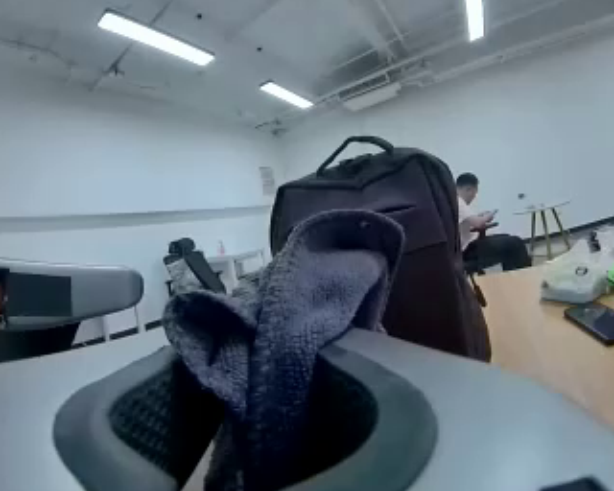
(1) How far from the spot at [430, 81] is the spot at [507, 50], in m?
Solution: 1.26 m
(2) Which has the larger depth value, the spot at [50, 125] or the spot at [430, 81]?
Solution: The spot at [430, 81]
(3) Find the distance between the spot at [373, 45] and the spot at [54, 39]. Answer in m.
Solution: 4.19 m
